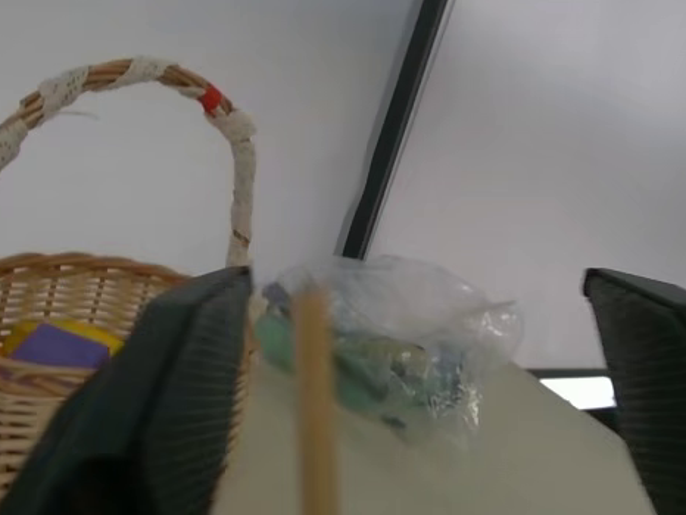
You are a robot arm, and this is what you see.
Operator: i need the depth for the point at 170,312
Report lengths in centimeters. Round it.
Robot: 8 centimeters
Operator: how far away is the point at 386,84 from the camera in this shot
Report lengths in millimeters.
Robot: 866 millimeters
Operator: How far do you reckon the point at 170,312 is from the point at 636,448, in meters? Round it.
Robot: 0.07 meters
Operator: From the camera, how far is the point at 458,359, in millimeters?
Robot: 559 millimeters
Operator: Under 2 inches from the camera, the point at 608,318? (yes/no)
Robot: no
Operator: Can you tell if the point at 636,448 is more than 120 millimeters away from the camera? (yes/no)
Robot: no
